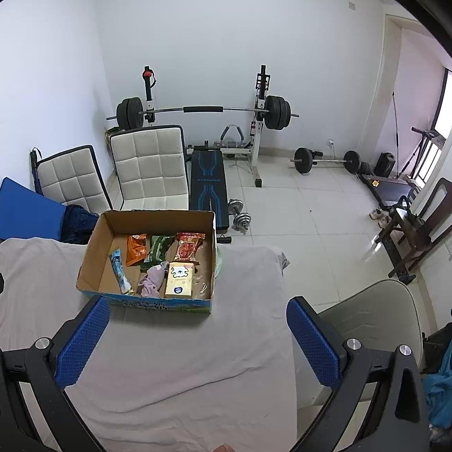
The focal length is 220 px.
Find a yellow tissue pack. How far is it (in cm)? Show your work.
Position in the image: (179, 279)
Edge pixels: (167, 278), (192, 281)
Apparent size = √((192 − 167)² + (281 − 278)²) = 25 px
Real size ≈ 6.4 cm
Depth = focal length × real size ÷ apparent size = 220 × 6.4 ÷ 25 = 56.3 cm
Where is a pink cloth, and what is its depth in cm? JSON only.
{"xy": [153, 279], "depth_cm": 53.5}
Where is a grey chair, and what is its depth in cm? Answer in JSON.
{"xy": [373, 313], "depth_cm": 39.2}
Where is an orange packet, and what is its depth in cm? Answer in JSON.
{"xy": [135, 249], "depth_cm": 59.6}
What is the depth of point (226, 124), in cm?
190.8
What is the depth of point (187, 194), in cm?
122.8
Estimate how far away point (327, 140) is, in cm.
199.5
